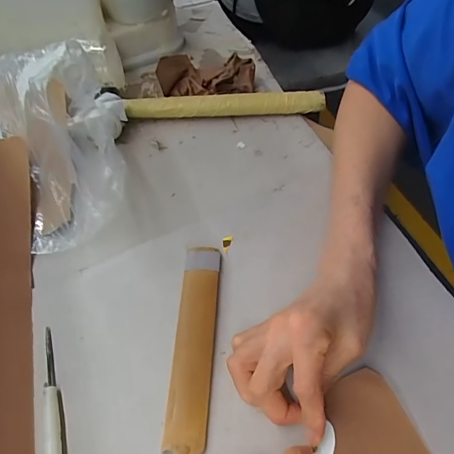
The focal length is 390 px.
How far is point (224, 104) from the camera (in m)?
0.446
